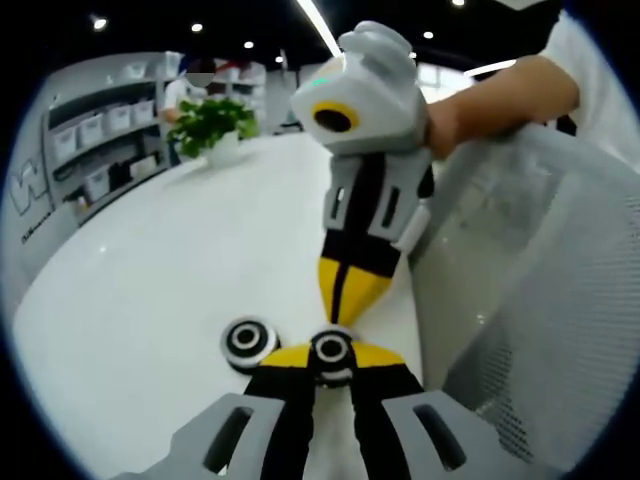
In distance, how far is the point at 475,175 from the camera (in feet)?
0.573

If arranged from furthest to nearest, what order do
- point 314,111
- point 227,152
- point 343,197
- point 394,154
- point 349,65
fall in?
point 227,152, point 343,197, point 394,154, point 314,111, point 349,65

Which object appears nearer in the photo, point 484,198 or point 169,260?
point 484,198

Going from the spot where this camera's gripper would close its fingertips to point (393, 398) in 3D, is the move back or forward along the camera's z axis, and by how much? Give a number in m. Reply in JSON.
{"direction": "back", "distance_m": 0.055}

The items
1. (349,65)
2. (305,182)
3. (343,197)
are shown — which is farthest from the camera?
(305,182)

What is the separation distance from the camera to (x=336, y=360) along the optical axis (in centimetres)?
11.5

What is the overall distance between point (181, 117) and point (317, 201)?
0.693 meters

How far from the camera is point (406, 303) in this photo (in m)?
0.174

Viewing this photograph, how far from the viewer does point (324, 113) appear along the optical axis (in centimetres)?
10.4

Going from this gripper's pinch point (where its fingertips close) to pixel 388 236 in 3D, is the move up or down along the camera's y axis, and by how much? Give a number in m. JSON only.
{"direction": "up", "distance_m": 0.064}

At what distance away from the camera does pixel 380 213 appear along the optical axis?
129 millimetres

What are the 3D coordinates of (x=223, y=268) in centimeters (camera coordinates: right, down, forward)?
(-11.9, 2.6, 22.2)

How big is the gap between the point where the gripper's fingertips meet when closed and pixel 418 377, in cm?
6.8

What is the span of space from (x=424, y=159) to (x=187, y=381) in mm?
229

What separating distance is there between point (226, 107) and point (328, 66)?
715 mm

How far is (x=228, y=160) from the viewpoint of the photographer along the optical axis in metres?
0.717

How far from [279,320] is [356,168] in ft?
0.442

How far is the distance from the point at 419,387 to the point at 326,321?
0.107 m

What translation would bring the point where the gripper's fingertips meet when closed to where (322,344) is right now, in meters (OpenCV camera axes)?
(-0.007, 0.004, 0.009)

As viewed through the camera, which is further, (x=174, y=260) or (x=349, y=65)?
(x=174, y=260)

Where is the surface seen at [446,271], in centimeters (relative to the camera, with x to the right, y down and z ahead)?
(11.5, 2.5, 18.3)

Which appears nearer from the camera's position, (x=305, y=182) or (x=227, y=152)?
(x=305, y=182)

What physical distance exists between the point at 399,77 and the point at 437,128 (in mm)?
72

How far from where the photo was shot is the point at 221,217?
13.04 inches

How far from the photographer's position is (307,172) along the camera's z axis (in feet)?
1.723

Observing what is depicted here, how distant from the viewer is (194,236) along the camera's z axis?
0.285m

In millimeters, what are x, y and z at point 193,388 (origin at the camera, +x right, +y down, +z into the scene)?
(-99, 106, 107)
